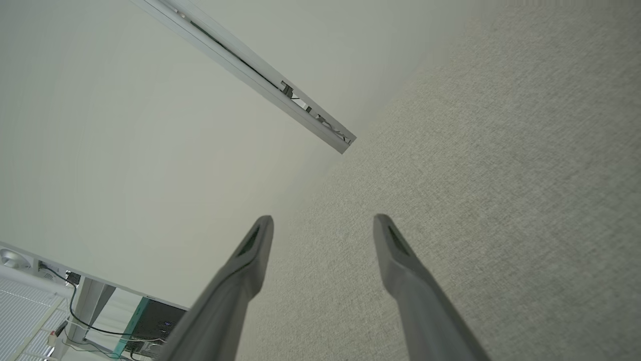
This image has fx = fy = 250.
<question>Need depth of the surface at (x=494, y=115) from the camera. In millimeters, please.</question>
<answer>197</answer>
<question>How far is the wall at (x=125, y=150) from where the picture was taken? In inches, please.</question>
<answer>27.1</answer>
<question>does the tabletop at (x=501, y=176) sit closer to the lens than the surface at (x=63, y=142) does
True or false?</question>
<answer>True.</answer>
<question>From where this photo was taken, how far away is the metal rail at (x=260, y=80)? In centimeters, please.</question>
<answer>62.6</answer>
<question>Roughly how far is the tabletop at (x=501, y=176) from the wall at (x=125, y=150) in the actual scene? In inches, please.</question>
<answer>34.1</answer>
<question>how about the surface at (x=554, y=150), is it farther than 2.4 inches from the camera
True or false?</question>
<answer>True.</answer>
